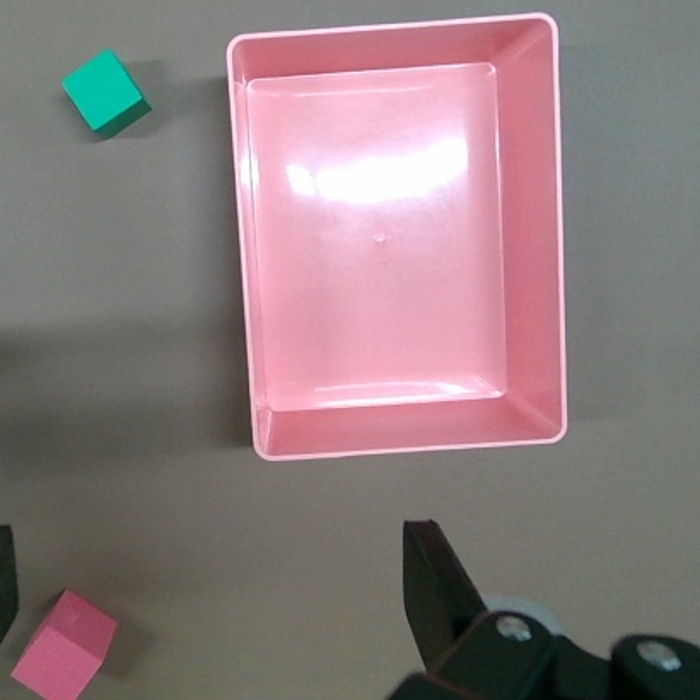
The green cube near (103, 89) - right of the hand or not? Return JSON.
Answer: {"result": false}
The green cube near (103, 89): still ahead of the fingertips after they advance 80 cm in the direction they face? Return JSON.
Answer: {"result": false}
